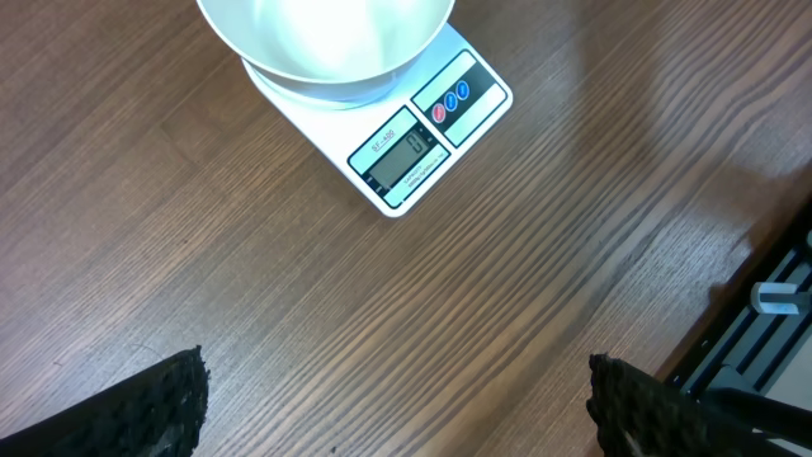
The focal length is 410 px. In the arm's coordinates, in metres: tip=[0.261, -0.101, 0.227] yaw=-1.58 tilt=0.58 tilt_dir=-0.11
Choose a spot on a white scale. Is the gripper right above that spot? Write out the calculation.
White scale: at (396, 140)
Going straight down, the gripper lands at: (387, 307)
Gap right in the image ≈ 0.006 m
Gap up in the image ≈ 0.132 m
Image right, in the arm's axes = (cos(yaw), sin(yaw)) = (cos(-1.58), sin(-1.58)) = (-0.009, -1.000)
Image up, in the arm's axes = (-sin(yaw), cos(yaw)) = (1.000, -0.009)
Move = gap right × image right + gap up × image up = 0.006 × (-0.009, -1.000) + 0.132 × (1.000, -0.009) = (0.132, -0.007) m
Goal = tip + move = (0.261, -0.101) + (0.132, -0.007) = (0.393, -0.108) m
Distance to move = √(0.132² + (-0.007)²) = 0.132 m
Lined up (within 0.02 m)? 0.132 ≥ 0.02, so no
